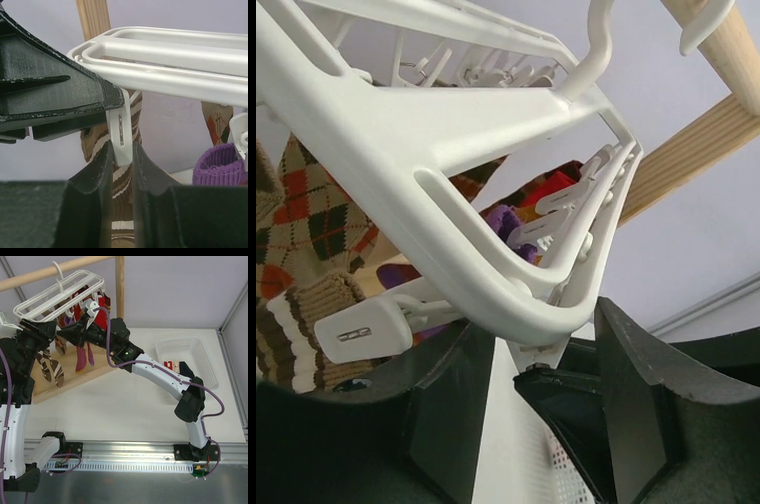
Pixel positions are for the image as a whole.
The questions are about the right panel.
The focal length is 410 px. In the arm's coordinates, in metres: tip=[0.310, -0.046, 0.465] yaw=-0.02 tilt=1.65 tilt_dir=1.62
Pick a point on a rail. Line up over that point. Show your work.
Rail: at (728, 52)
Going straight down, the gripper lands at: (543, 306)
Error right in the picture: about 0.060 m
Error up in the picture: about 0.166 m
Picture right, in the arm's axes = (cos(yaw), sin(yaw)) = (cos(-0.02), sin(-0.02)) = (1.000, -0.020)
Picture up, in the arm's axes = (-sin(yaw), cos(yaw)) = (0.020, 1.000)
Move = error right * picture right + error up * picture up = 0.060 * (1.000, -0.020) + 0.166 * (0.020, 1.000) = (0.063, 0.165) m
New position = tip + move = (0.310, -0.046) + (0.063, 0.165) = (0.373, 0.119) m
Distance to move = sqrt(0.063^2 + 0.165^2) = 0.177 m
Lined up to begin with (within 0.02 m)? 0.177 >= 0.02, so no
